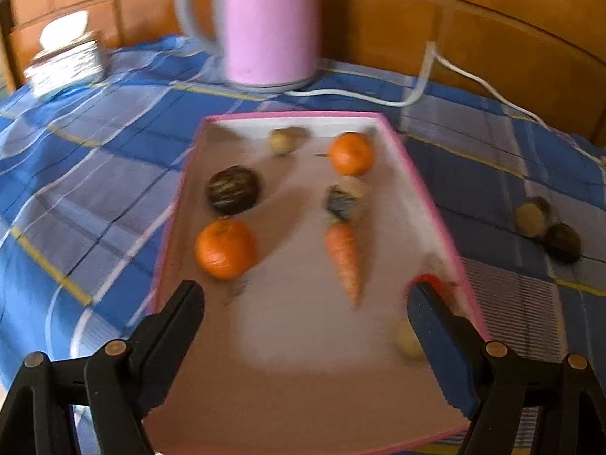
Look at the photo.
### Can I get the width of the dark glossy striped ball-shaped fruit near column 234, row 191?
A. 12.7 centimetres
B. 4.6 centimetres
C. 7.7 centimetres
B. 4.6 centimetres

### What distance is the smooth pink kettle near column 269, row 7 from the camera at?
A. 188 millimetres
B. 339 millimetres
B. 339 millimetres

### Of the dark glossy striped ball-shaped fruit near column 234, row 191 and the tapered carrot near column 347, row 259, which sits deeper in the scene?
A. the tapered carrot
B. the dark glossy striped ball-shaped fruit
B. the dark glossy striped ball-shaped fruit

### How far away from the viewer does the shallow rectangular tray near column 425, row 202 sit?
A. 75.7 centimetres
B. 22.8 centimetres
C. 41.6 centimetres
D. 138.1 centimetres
B. 22.8 centimetres

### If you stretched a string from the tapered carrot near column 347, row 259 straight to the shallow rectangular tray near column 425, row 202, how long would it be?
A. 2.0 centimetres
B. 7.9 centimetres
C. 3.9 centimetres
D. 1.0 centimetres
B. 7.9 centimetres

